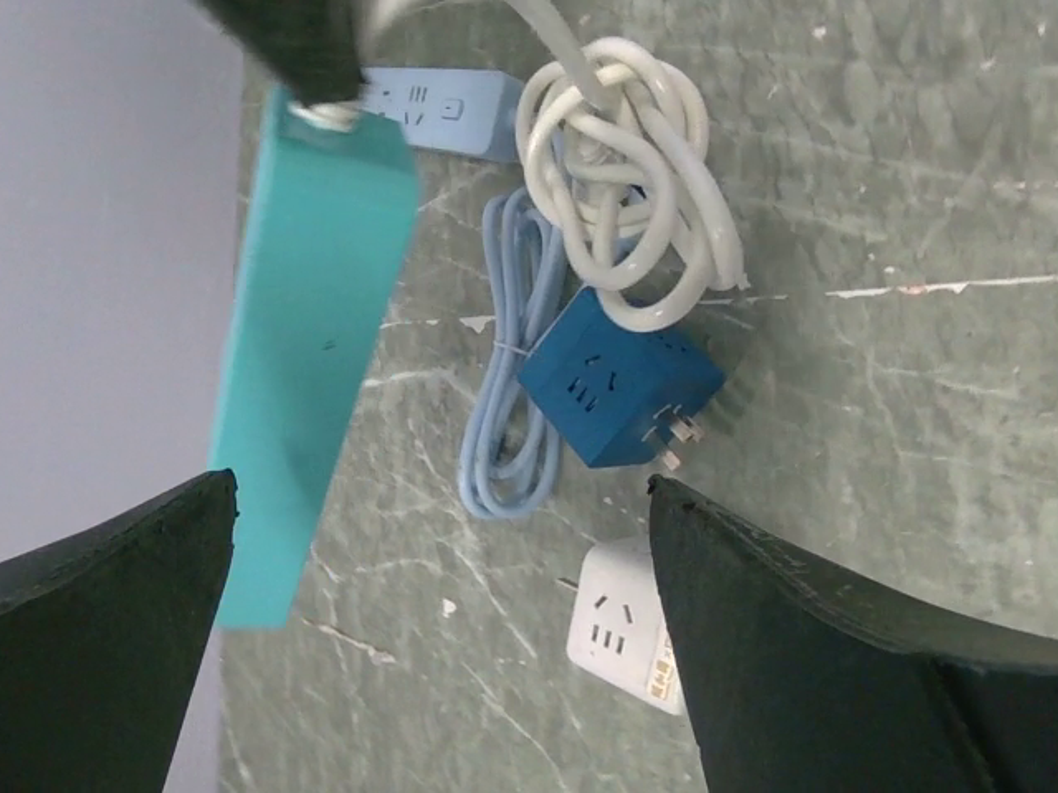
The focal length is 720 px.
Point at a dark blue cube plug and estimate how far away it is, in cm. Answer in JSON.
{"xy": [620, 398], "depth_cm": 30.4}
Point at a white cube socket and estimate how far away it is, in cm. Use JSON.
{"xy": [620, 628], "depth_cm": 30.3}
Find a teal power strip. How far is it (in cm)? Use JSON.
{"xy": [306, 331], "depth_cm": 15.6}
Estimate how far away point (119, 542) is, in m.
0.101
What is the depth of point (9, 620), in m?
0.076
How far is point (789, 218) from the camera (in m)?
0.317
